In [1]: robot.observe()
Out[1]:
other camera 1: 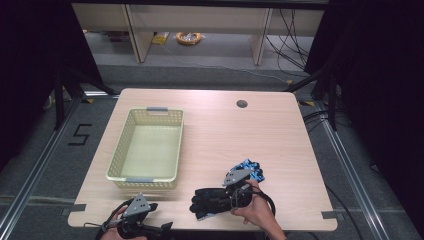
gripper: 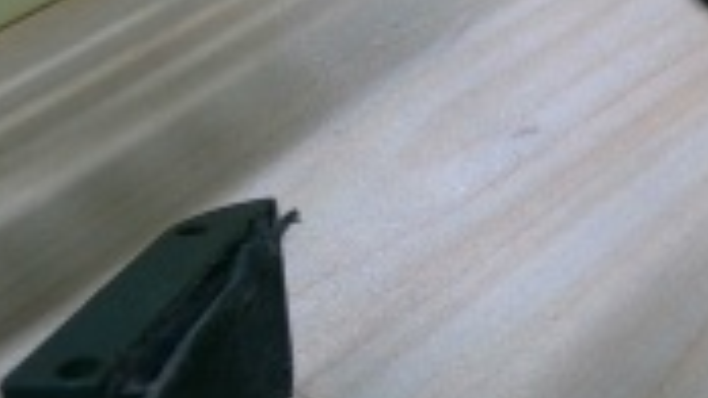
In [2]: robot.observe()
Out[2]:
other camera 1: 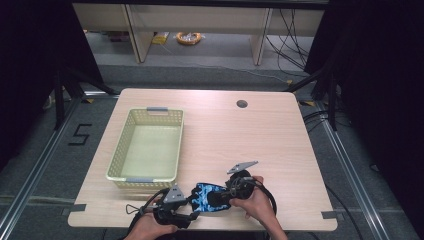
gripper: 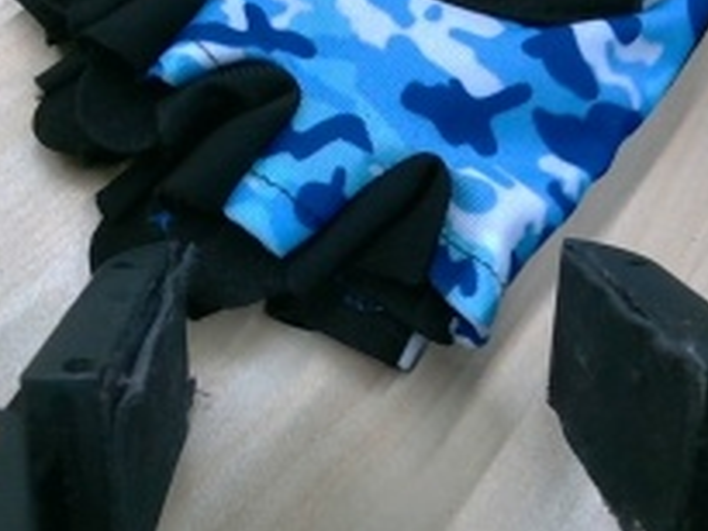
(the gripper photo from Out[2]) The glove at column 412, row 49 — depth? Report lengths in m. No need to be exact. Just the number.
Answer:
0.12
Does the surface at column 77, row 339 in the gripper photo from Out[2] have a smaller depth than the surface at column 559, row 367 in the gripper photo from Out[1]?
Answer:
yes
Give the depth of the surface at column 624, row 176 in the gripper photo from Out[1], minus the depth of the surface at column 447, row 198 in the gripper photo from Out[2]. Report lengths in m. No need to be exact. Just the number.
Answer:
0.02
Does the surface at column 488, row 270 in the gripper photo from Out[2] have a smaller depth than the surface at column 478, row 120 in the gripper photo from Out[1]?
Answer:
yes
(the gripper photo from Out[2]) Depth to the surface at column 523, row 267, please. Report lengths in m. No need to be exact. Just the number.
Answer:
0.13
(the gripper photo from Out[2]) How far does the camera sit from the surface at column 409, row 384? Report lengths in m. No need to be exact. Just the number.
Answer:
0.12
